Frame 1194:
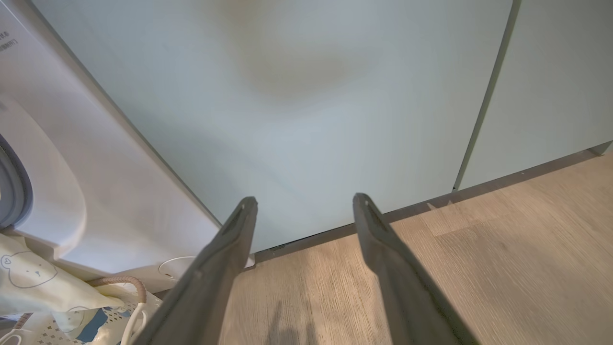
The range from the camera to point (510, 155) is 0.416 metres.
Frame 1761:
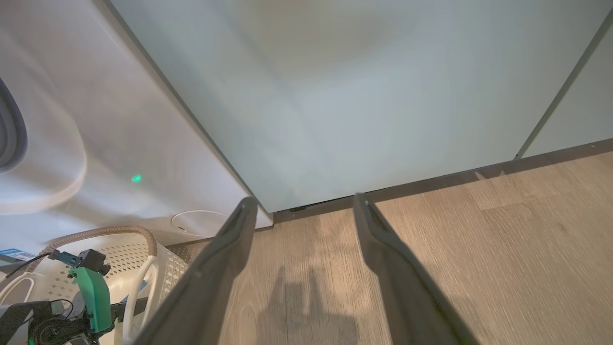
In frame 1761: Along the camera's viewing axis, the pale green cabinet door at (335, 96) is 0.239 metres out.
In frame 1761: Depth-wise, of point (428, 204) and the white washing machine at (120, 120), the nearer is the white washing machine at (120, 120).
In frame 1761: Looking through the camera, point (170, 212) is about 0.380 metres away.
